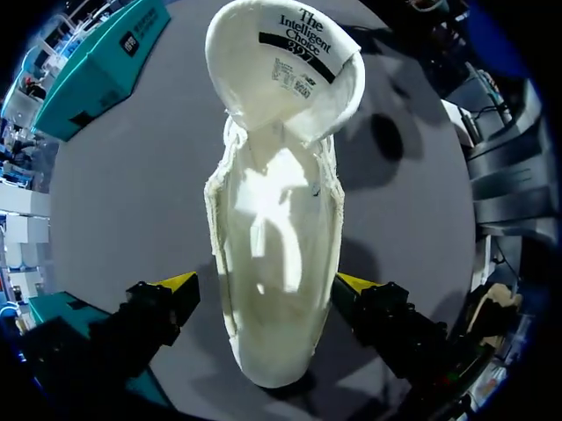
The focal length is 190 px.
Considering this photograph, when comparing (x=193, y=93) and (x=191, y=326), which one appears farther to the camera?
(x=193, y=93)

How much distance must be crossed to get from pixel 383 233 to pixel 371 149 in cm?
10.3

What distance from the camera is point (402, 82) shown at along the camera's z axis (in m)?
0.219

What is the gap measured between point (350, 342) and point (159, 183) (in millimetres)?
321

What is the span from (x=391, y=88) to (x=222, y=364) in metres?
0.487

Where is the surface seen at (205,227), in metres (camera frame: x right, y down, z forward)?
(-0.084, 0.019, 0.196)

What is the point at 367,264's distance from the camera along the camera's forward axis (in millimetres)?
193

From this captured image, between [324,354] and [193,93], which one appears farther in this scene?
[193,93]

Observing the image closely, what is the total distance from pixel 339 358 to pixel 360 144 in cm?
28.1

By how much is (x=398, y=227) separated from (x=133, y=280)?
36.2cm

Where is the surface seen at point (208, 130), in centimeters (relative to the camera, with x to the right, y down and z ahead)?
(-8.9, -10.0, 20.5)

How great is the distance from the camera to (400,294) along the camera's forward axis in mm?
63

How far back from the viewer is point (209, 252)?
19.3 centimetres

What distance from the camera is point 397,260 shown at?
0.194m

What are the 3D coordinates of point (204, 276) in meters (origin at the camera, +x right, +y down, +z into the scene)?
(-0.087, 0.075, 0.190)

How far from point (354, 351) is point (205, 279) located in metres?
0.218

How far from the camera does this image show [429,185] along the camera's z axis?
20.3 centimetres

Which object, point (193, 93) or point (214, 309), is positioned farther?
point (193, 93)

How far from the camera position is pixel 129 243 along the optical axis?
19.1 cm

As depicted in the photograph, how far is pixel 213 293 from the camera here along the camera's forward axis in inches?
7.42

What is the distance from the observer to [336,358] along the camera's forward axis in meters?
0.182
